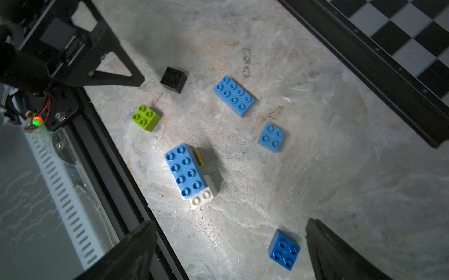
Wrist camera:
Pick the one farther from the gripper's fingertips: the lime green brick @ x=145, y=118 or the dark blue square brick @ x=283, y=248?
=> The lime green brick
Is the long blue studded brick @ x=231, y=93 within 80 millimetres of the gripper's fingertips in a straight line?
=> No
